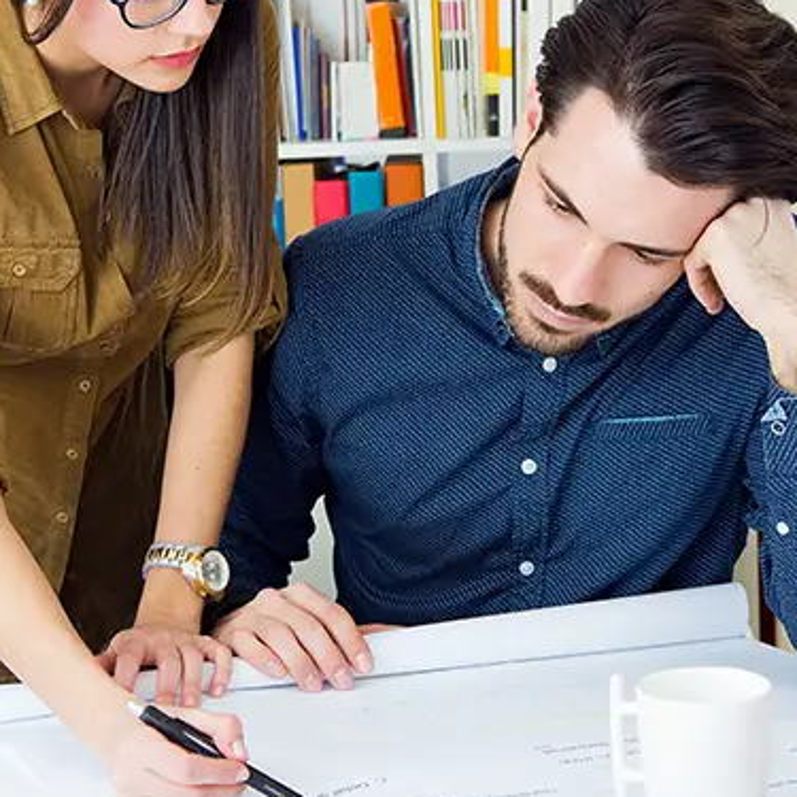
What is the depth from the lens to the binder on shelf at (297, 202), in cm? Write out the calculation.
Opposite edges: (289, 163), (290, 243)
Real size across the view ≈ 12.8 cm
Size in the image = √((290 - 289)² + (243 - 163)²) = 80 px
Focal length ≈ 1700 px
Depth = focal length · real size / size in the image = 1700 · 12.8 / 80 = 272.0 cm
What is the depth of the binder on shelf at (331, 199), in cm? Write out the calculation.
Opposite edges: (329, 178), (329, 222)
Real size across the view ≈ 7.1 cm
Size in the image = 222 - 178 = 44 px
Depth = focal length · real size / size in the image = 1700 · 7.1 / 44 = 274.3 cm
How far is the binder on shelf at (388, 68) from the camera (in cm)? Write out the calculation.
Opposite edges: (380, 0), (394, 137)
Real size across the view ≈ 22.0 cm
Size in the image = √((394 - 380)² + (137 - 0)²) = 138 px
Depth = focal length · real size / size in the image = 1700 · 22.0 / 138 = 271.0 cm
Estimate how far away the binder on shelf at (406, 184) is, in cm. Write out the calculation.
Opposite edges: (402, 156), (402, 204)
Real size across the view ≈ 7.7 cm
Size in the image = 204 - 156 = 48 px
Depth = focal length · real size / size in the image = 1700 · 7.7 / 48 = 272.7 cm
